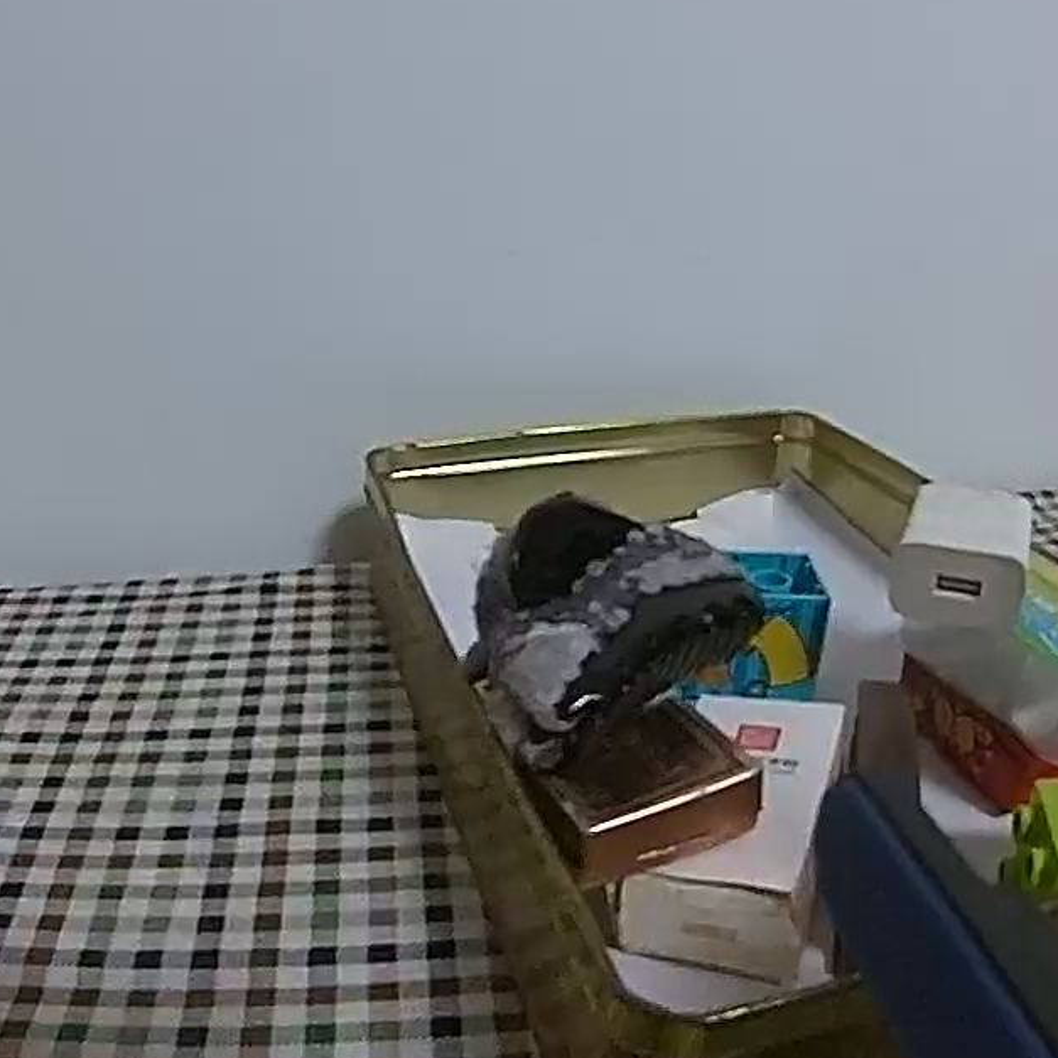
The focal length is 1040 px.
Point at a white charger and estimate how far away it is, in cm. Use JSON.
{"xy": [962, 564], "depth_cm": 24.6}
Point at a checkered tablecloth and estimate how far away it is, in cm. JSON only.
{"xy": [110, 846], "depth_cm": 26.5}
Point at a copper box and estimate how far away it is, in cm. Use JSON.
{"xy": [660, 790], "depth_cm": 20.7}
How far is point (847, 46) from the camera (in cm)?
39.1
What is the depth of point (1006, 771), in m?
0.24
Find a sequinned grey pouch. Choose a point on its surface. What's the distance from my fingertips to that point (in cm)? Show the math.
Where the fingertips would meet: at (388, 746), depth ~ 13.1 cm
Sequinned grey pouch: at (604, 613), depth ~ 22.1 cm
Ahead = object depth - fingertip depth = 22.1 - 13.1 = 9.0 cm
Right of the fingertips ~ 4.7 cm
Down from the fingertips ~ -0.5 cm
Total distance = sqrt(ahead**2 + right**2 + down**2) = sqrt(9.0**2 + 4.7**2 + (-0.5)**2) = 10.2 cm
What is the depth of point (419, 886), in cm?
24.8
